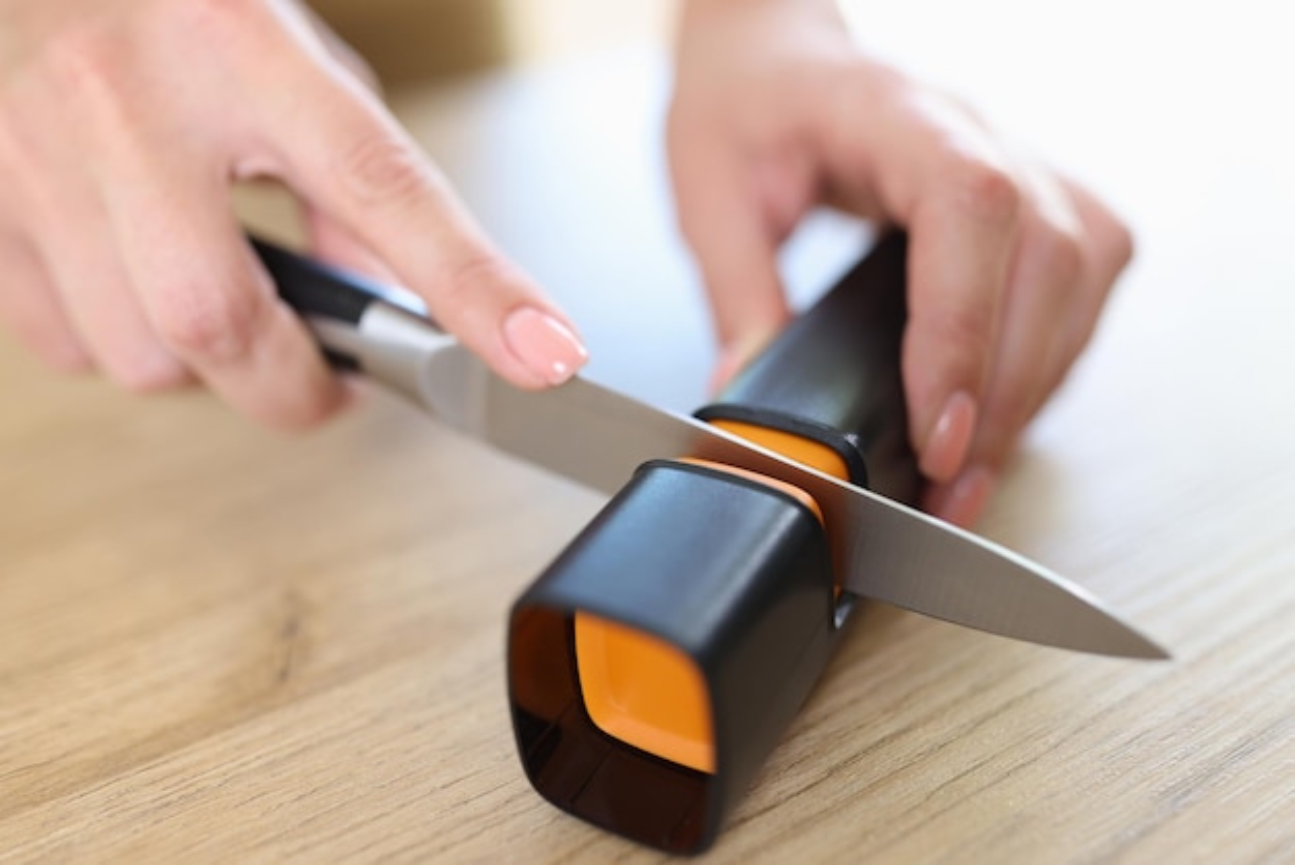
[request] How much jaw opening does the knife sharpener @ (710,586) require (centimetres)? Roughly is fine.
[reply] Maybe 5 cm.
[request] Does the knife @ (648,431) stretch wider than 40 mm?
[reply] No.
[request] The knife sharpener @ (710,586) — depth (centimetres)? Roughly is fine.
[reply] Roughly 34 cm from the viewpoint.
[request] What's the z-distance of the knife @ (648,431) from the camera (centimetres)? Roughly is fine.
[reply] I'd say 40 cm.
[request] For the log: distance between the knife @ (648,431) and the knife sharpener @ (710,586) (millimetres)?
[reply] It's about 73 mm.
